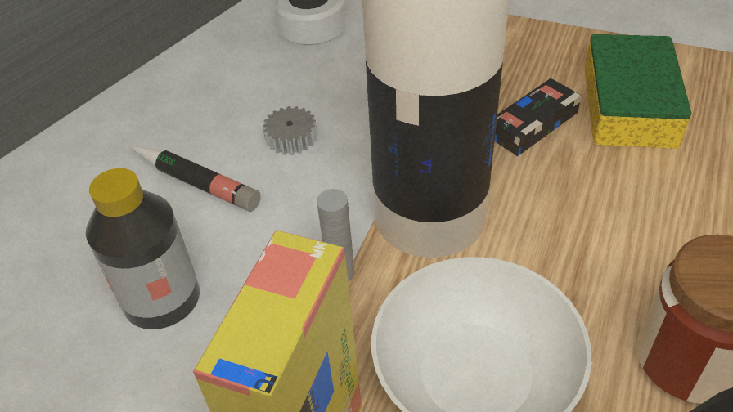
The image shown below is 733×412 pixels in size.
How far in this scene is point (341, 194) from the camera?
19.66 inches

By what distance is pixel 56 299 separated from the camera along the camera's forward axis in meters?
0.553

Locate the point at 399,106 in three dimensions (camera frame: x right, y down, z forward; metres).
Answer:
(0.021, -0.062, 0.462)

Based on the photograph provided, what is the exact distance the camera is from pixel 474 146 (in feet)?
1.602

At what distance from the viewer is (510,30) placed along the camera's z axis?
2.474 ft

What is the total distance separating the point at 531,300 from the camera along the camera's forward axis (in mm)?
501

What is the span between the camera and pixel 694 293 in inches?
16.33

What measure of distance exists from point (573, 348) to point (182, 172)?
341 mm

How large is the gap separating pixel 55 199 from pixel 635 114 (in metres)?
0.484

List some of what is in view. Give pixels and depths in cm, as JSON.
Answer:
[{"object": "sponge", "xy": [636, 91], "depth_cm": 62.0}, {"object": "bowl", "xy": [480, 341], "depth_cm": 50.5}, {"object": "cylinder", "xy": [336, 223], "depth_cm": 49.9}, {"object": "gear", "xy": [290, 130], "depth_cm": 64.4}]

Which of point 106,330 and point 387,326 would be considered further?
point 106,330

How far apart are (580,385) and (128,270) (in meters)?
0.290

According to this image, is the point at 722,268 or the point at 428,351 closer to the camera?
the point at 722,268

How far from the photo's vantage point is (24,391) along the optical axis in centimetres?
50.1

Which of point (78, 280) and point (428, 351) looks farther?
point (78, 280)

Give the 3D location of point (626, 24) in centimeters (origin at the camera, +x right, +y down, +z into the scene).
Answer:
(26.3, -18.3, 75.4)

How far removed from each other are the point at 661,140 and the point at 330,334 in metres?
0.381

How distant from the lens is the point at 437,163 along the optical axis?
48.9cm
